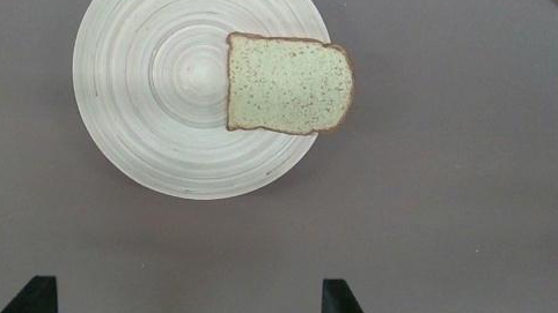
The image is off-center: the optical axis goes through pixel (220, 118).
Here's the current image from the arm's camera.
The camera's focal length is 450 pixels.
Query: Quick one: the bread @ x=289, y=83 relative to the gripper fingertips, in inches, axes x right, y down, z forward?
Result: (3.5, -4.0, 13.5)
